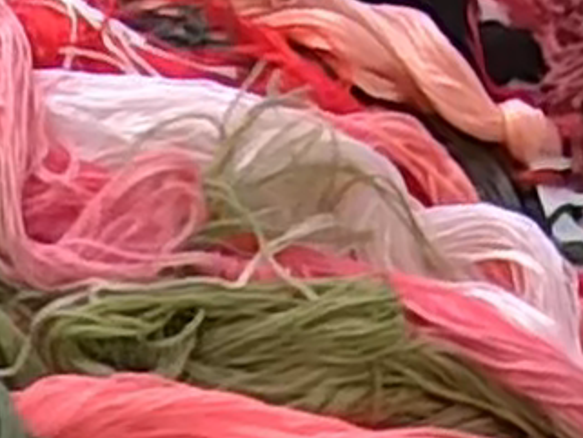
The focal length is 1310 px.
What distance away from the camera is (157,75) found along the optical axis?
0.39 meters

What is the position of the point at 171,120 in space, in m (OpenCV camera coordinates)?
(-0.034, -0.027, 0.370)

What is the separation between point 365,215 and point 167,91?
68 mm

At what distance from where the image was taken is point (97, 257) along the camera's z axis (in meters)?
0.34

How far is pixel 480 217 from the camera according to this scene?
36.5 cm

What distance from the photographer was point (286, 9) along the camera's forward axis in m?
0.42

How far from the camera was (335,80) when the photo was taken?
1.308ft

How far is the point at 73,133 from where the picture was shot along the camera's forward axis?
1.199 feet

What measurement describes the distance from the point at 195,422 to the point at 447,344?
0.07 m

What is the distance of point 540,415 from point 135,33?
16.6 centimetres

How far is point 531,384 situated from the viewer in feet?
1.11

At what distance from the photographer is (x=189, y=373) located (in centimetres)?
33.8

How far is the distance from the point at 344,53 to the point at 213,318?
0.10 metres

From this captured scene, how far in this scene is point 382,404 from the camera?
33.7 centimetres

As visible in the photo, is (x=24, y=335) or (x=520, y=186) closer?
(x=24, y=335)

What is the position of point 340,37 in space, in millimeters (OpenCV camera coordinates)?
(15, -56, 403)

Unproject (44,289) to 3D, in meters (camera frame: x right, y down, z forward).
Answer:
(-0.063, 0.018, 0.337)

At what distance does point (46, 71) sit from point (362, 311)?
0.12m

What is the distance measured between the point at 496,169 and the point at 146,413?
135mm

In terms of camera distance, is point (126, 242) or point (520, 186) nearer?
point (126, 242)
